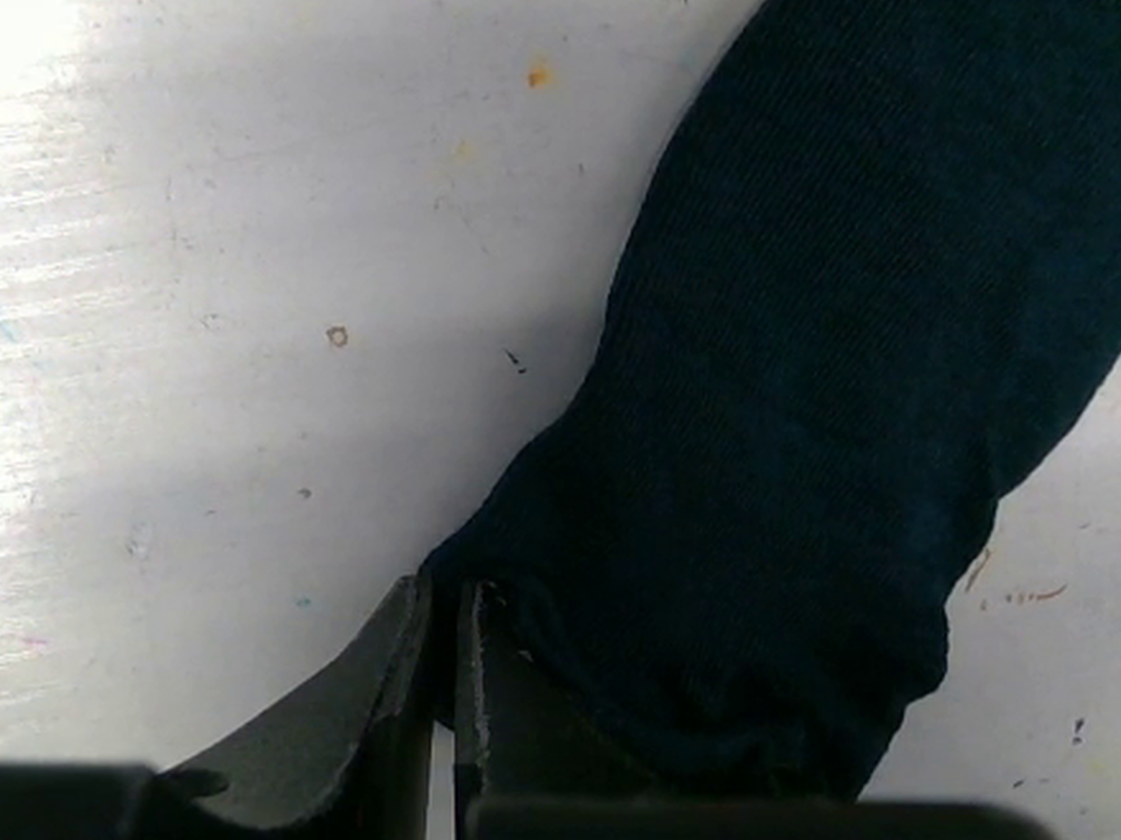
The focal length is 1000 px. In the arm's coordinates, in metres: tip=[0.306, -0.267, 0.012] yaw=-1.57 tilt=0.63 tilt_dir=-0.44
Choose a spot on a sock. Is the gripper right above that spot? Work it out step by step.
Sock: pixel (948, 169)
Going straight down, the gripper lands at: (443, 592)
Error right in the image: about 0.070 m
Error up in the image: about 0.062 m
Image right, in the arm's axes = (cos(yaw), sin(yaw)) = (cos(-1.57), sin(-1.57)) = (0.001, -1.000)
Image up, in the arm's axes = (-sin(yaw), cos(yaw)) = (1.000, 0.001)
Move = error right * image right + error up * image up = 0.070 * (0.001, -1.000) + 0.062 * (1.000, 0.001) = (0.062, -0.070) m
Goal = tip + move = (0.306, -0.267) + (0.062, -0.070) = (0.368, -0.337) m
Distance to move = sqrt(0.062^2 + (-0.070)^2) = 0.094 m
Lined up (within 0.02 m)? 0.094 >= 0.02, so no
